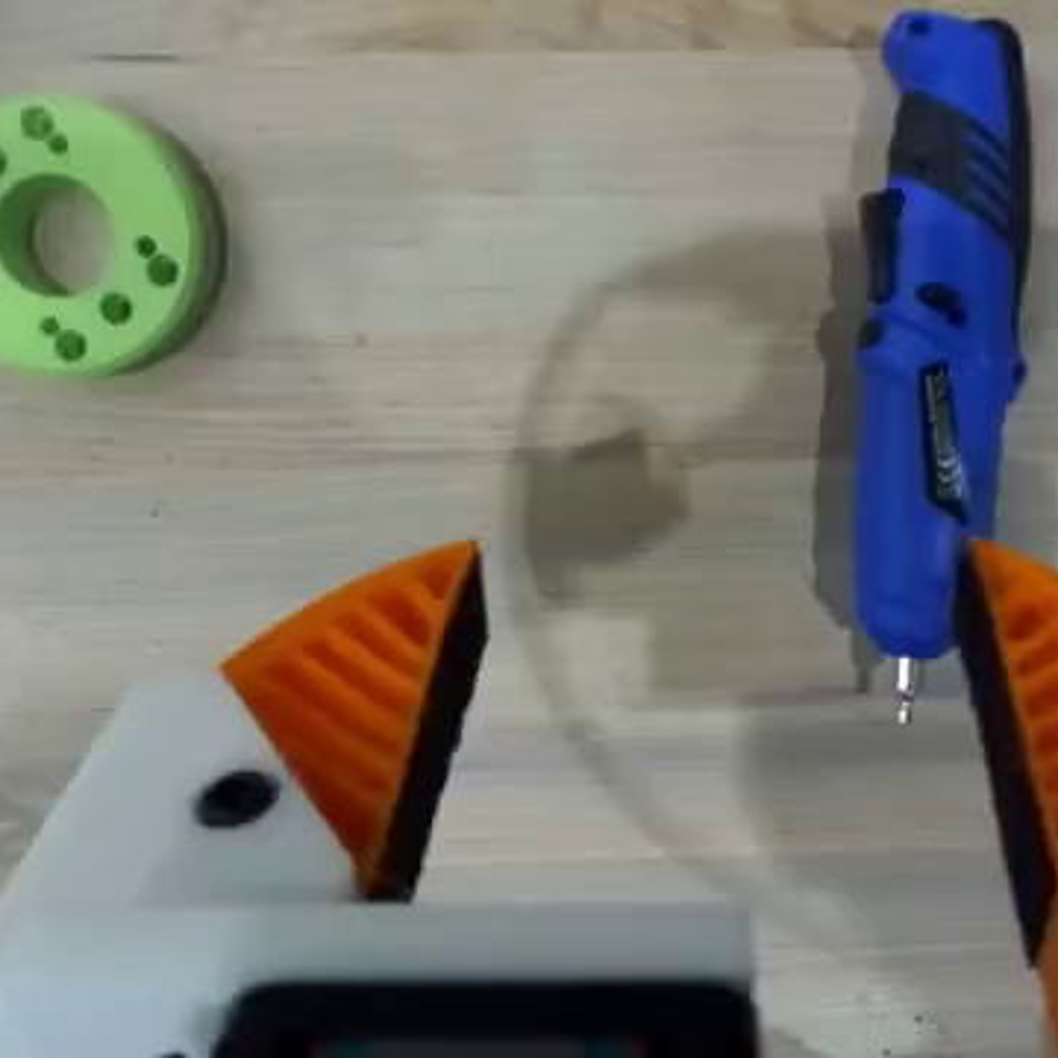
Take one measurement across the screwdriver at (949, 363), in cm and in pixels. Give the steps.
True size ≈ 5.3 cm
Endpoints: (856, 360), (1023, 367)
Size in the image = √((1023 − 856)² + (367 − 360)²) = 167 px
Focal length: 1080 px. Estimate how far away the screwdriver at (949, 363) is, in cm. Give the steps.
Depth = focal length × true size ÷ size in the image = 1080 × 5.3 ÷ 167 = 34.3 cm
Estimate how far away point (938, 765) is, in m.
0.391
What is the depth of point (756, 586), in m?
0.380
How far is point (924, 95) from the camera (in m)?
0.331
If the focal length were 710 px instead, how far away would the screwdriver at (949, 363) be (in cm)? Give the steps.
Depth = focal length × true size ÷ size in the image = 710 × 5.3 ÷ 167 = 22.5 cm
